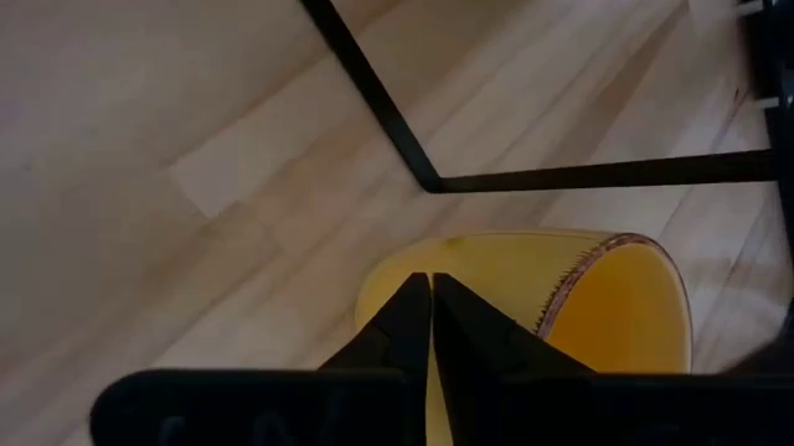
how far is the hand from the yellow mug seen at [555, 279] at the finger tips
1: 1.2 inches 2: 0.7 inches
1
